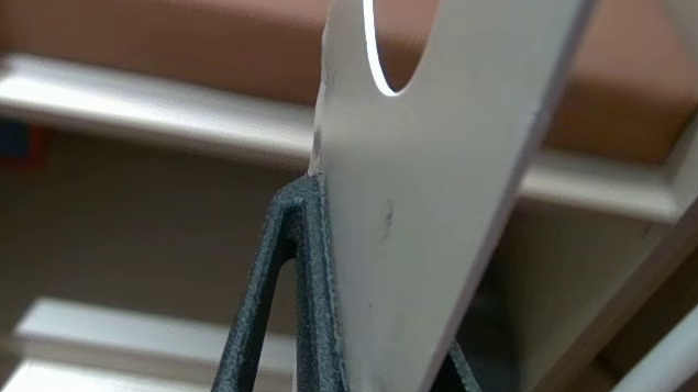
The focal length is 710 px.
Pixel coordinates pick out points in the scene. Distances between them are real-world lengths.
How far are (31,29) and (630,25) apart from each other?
523 millimetres

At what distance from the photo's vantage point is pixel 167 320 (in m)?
0.86

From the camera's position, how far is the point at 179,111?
1.949 feet

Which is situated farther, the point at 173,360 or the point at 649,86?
the point at 173,360

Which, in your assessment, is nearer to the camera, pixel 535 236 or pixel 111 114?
pixel 111 114

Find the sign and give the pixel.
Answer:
[432,205]

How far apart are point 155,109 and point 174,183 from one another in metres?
0.42

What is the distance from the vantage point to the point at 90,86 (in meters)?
0.59

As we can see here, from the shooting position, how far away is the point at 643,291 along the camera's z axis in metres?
0.72

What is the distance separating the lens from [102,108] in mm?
577

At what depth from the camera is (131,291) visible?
0.87 meters

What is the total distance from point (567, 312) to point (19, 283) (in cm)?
64.9

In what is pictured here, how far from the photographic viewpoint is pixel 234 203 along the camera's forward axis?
3.271 feet

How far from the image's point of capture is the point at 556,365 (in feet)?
2.67

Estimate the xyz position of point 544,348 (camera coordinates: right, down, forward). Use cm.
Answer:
(22.1, 17.7, 84.0)

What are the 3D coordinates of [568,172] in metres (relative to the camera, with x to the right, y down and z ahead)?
(0.191, -0.019, 0.661)

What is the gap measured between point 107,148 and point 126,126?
1.516 feet
